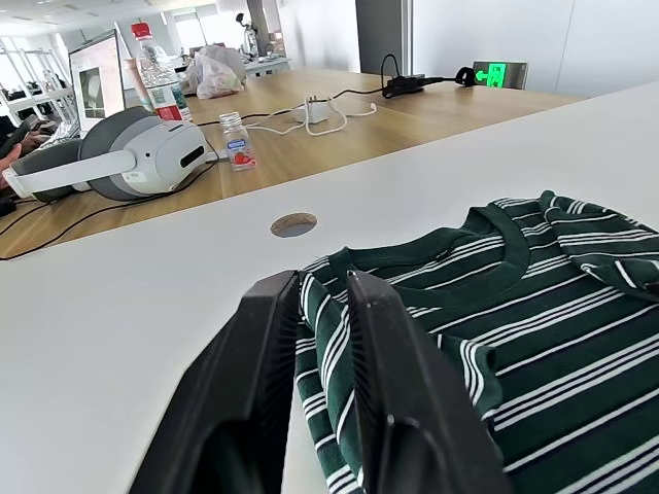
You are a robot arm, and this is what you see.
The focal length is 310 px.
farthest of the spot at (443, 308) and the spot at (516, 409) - the spot at (443, 308)
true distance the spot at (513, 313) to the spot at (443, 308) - 4.1 cm
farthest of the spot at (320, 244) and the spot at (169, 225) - the spot at (169, 225)
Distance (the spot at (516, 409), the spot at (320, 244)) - 19.9 cm
